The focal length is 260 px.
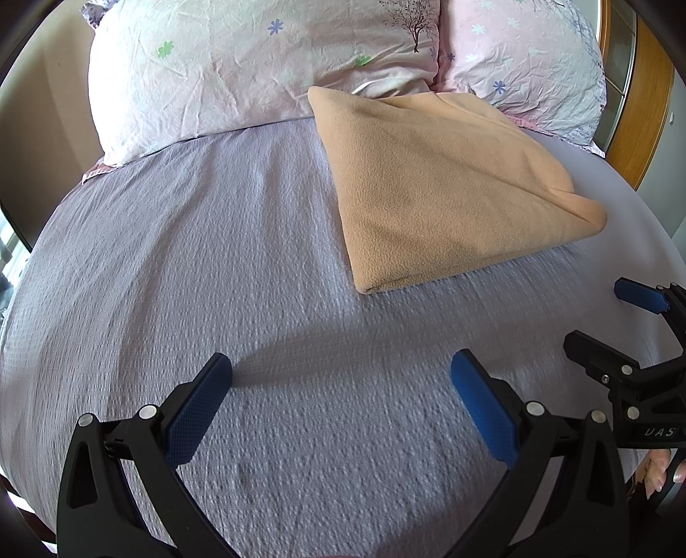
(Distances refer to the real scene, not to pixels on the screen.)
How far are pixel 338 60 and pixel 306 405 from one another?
1.214 ft

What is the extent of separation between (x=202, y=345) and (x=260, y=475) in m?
0.070

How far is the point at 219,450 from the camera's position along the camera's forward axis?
0.091 meters

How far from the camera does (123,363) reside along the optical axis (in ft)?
0.368

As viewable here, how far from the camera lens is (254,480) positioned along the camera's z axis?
8.4 cm

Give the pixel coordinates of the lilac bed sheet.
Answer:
(215, 266)

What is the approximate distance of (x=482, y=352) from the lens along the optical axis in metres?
0.116

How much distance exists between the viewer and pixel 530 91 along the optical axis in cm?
26.7

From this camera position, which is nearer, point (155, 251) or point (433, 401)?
point (433, 401)

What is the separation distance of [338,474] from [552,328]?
0.141 m

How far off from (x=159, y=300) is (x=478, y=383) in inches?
6.93

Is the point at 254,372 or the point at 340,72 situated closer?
the point at 254,372

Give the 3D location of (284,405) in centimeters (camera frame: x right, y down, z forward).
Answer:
(-2.4, 5.3, 10.5)

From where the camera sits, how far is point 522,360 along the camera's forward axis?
111mm

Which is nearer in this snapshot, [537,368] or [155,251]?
[537,368]

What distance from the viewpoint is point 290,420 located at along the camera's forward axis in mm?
101

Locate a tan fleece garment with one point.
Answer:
(446,189)

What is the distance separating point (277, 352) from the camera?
11.8 centimetres

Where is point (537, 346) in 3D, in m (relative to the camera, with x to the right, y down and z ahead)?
(0.109, 0.036, 0.114)
